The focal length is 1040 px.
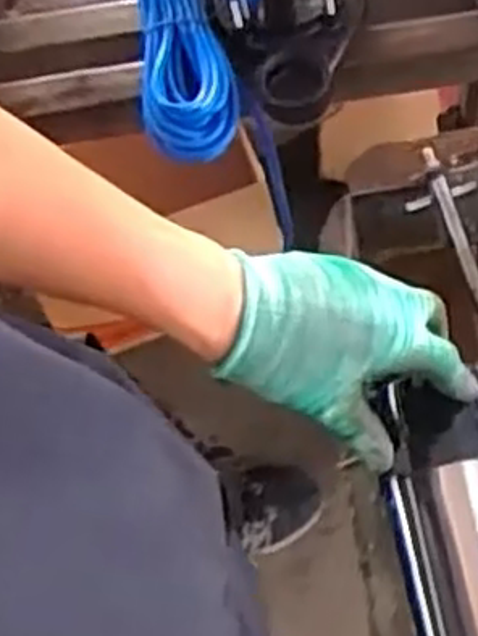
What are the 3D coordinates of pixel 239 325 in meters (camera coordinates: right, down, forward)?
(0.001, 0.003, 0.529)

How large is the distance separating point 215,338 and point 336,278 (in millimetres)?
81

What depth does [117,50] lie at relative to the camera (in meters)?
0.834

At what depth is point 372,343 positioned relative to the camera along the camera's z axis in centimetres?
53.7

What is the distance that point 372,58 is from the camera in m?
0.810

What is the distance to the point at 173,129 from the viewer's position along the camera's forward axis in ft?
2.509

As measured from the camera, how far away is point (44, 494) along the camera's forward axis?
1.232ft

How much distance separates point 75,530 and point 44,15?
582 mm

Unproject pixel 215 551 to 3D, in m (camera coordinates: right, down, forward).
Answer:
(-0.009, 0.104, 0.488)

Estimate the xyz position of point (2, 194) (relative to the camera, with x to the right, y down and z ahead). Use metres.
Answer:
(-0.111, -0.059, 0.498)

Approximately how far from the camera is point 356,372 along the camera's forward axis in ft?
1.802

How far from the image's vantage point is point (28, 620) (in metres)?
0.349

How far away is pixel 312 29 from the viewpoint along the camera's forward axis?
758 mm

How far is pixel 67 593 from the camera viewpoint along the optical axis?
374 millimetres
